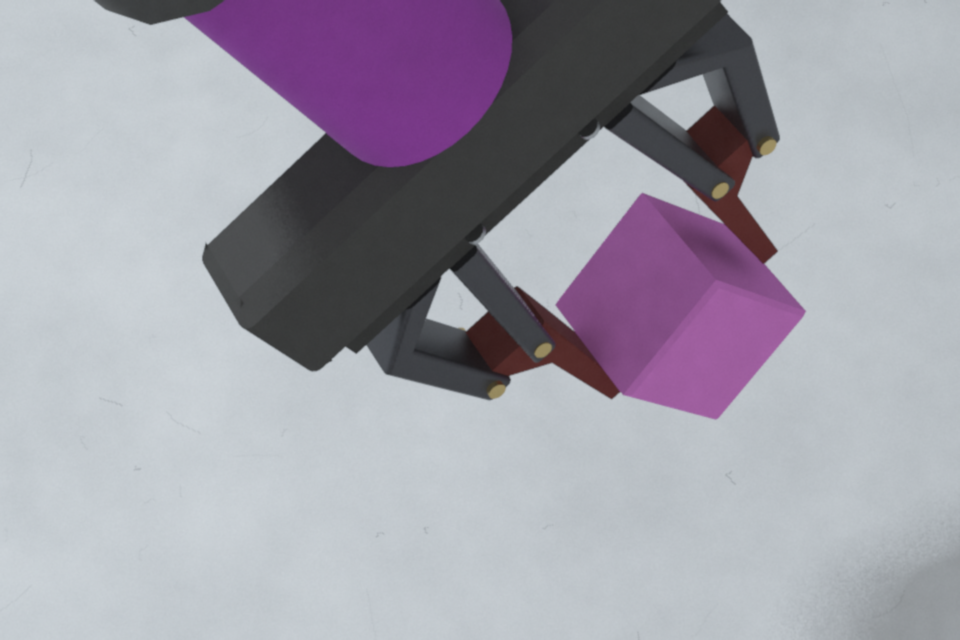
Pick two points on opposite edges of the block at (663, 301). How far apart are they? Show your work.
Actual span ≈ 5.2 cm
Edge pixels: (599, 248), (753, 376)
Span in the image = √((753 - 599)² + (376 - 248)²) = 200 px
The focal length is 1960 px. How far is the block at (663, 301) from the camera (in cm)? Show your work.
Depth = focal length × actual span / span in the image = 1960 × 5.2 / 200 = 51.0 cm
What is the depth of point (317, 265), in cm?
41.1
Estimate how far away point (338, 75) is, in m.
0.37
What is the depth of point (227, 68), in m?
0.76
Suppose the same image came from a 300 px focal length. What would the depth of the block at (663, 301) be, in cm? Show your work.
Depth = focal length × actual span / span in the image = 300 × 5.2 / 200 = 7.8 cm
